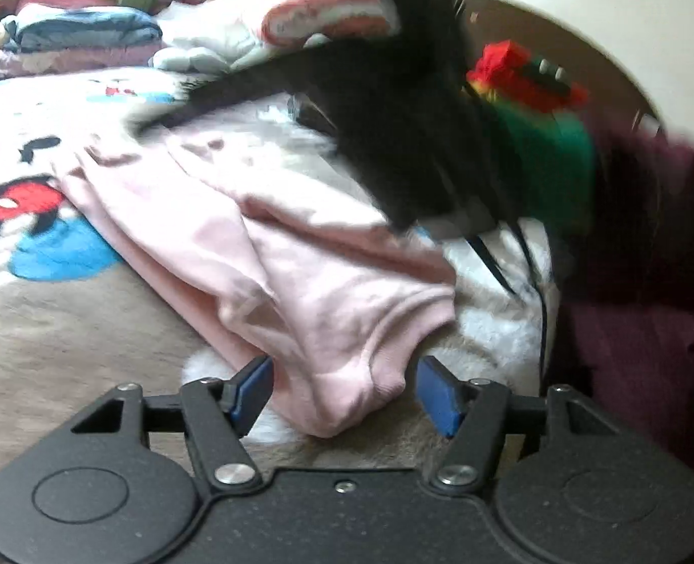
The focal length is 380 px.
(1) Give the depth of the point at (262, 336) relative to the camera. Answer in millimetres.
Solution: 168mm
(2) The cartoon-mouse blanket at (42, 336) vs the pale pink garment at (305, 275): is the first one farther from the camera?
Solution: no
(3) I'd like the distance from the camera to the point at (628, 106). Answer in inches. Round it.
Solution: 35in
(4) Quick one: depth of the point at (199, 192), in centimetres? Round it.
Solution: 27cm
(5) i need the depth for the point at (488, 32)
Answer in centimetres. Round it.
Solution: 104cm
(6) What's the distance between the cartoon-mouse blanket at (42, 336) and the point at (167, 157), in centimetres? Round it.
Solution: 23cm
